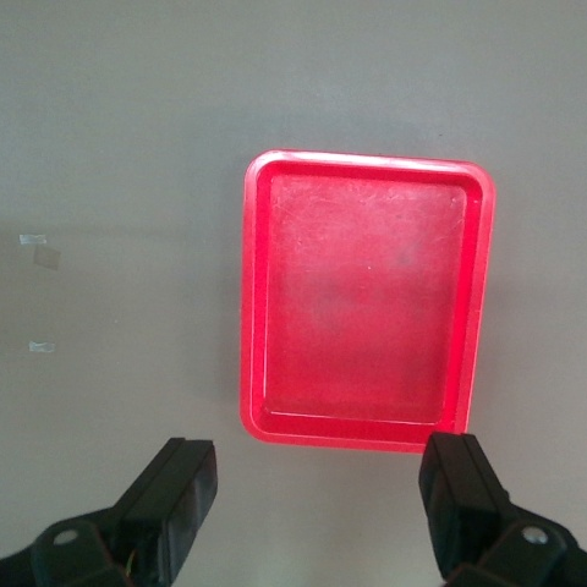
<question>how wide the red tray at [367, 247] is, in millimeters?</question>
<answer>264mm.</answer>
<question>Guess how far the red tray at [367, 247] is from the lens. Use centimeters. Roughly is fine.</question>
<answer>54cm.</answer>
